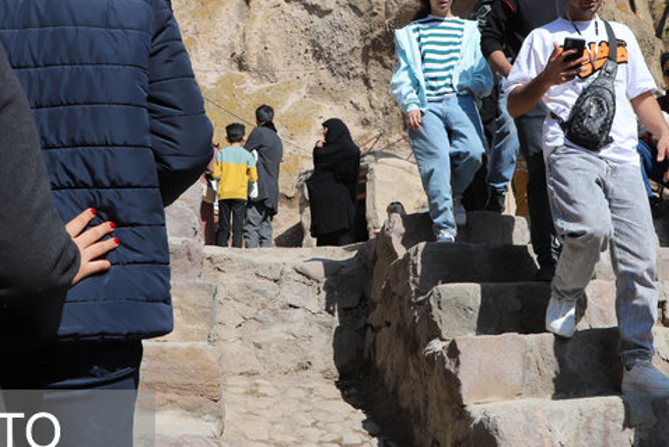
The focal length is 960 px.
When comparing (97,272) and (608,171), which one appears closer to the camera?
(97,272)

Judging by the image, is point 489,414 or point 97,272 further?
point 489,414

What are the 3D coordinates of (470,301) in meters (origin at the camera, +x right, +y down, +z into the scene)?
(0.60, 0.34, 4.22)

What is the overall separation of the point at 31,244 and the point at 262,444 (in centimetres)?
312

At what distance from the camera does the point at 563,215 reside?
355cm

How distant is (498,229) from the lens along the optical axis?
5.26m

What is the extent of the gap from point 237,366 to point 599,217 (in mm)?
2450

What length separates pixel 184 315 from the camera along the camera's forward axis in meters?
4.12

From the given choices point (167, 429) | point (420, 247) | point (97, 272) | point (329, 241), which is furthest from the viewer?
point (329, 241)

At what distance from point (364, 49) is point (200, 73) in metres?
3.42

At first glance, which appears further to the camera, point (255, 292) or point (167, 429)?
point (255, 292)

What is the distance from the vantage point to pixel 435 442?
4067 mm

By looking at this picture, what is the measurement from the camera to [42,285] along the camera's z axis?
57.0 inches

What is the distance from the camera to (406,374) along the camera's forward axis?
15.1 ft

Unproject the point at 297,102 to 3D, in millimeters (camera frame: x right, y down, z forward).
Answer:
(-747, -2453, 19416)

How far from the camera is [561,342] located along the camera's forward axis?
3791mm

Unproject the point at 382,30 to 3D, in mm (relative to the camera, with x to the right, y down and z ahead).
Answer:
(1004, -3997, 19617)

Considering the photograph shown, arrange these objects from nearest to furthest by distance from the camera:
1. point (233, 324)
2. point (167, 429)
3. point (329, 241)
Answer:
1. point (167, 429)
2. point (233, 324)
3. point (329, 241)

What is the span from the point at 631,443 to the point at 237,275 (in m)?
2.87

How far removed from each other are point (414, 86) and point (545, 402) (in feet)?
6.92

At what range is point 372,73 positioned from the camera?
64.8 ft

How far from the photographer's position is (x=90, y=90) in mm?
1968

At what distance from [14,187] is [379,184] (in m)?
8.92
